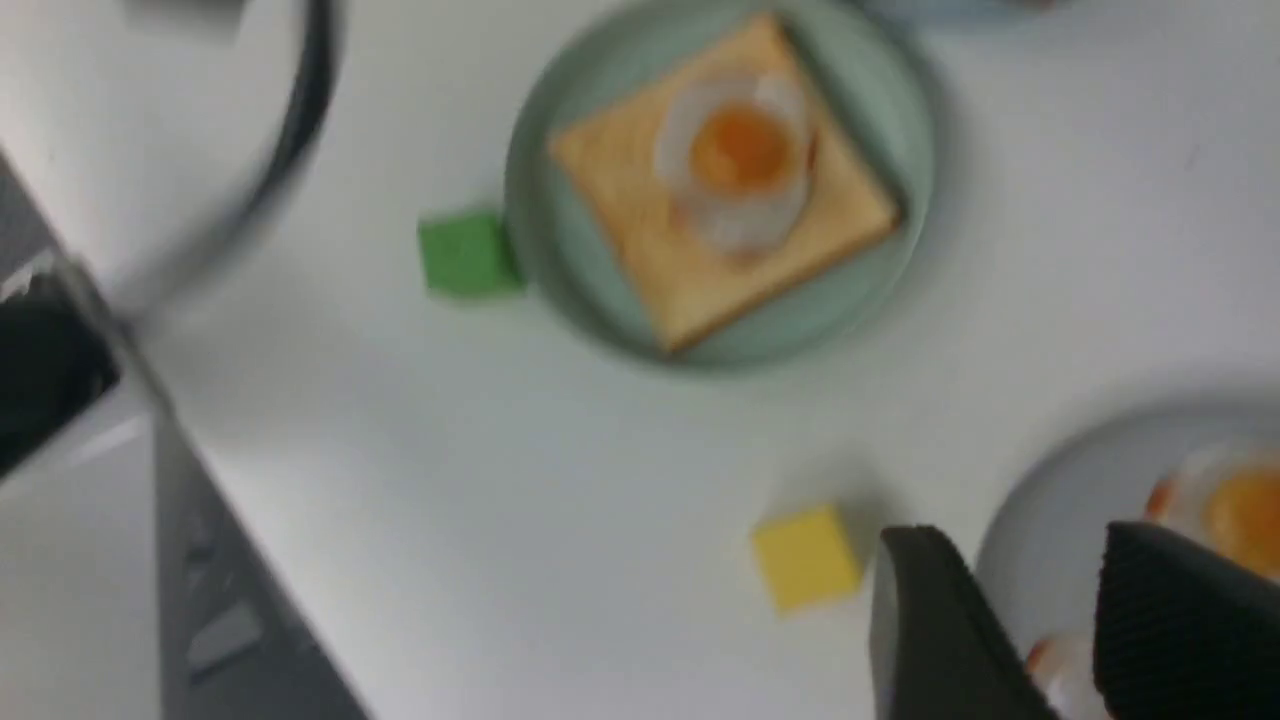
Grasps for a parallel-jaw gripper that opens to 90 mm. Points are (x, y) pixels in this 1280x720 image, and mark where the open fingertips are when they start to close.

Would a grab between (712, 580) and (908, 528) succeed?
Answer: Yes

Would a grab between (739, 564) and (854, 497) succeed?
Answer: Yes

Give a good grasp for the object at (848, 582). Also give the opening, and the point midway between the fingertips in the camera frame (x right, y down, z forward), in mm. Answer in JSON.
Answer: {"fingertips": [[744, 577], [875, 533]], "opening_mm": 57, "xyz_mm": [62, 74, 375]}

